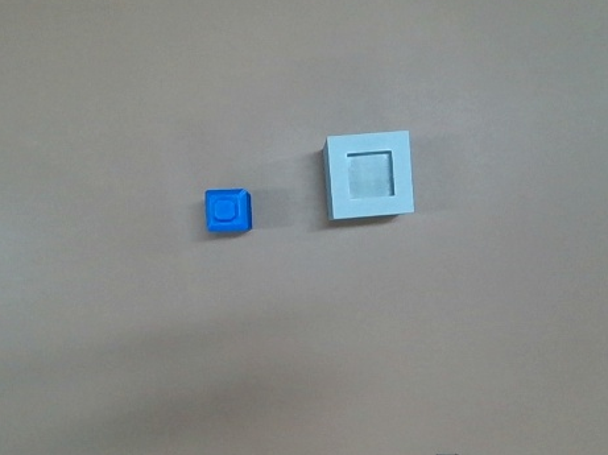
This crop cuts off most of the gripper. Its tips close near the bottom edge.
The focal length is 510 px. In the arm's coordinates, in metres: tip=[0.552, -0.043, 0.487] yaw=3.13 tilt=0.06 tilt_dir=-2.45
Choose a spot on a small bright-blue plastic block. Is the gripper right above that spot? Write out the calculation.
Small bright-blue plastic block: at (226, 205)
Where the gripper would land: (299, 285)
Error right in the picture ≈ -0.077 m
Error up in the picture ≈ 0.099 m
Picture right, in the arm's axes = (cos(yaw), sin(yaw)) = (cos(3.13), sin(3.13)) = (-1.000, 0.012)
Picture up, in the arm's axes = (-sin(yaw), cos(yaw)) = (-0.012, -1.000)
Move = error right × picture right + error up × picture up = -0.077 × (-1.000, 0.012) + 0.099 × (-0.012, -1.000) = (0.076, -0.100) m
Target = tip + move = (0.552, -0.043) + (0.076, -0.100) = (0.628, -0.143) m
Length of the move = √(0.076² + (-0.100)²) = 0.126 m
Lined up (within 0.02 m)? 0.126 ≥ 0.02, so no
